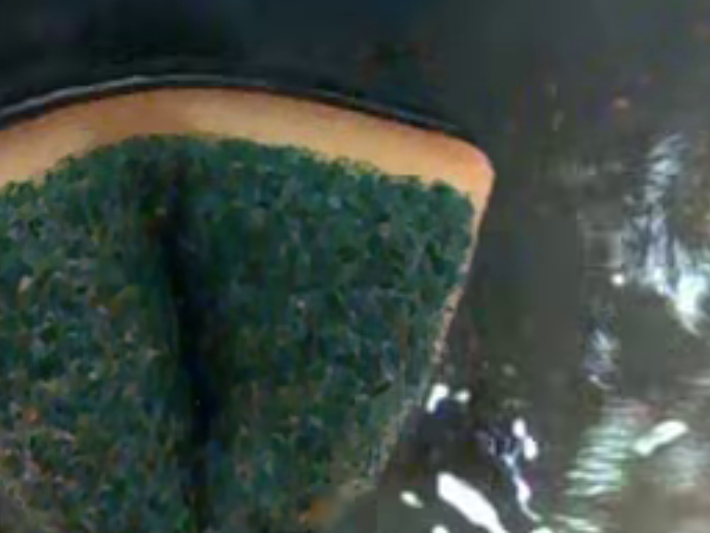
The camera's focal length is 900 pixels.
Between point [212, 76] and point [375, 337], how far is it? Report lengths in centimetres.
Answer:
2.9 centimetres.
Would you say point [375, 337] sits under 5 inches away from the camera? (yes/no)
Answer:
Yes.
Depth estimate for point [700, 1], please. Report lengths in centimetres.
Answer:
9.7 centimetres.
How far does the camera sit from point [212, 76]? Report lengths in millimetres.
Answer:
84 millimetres.
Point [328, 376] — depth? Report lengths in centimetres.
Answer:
7.6 centimetres.
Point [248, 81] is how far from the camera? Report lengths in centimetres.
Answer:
8.4 centimetres.
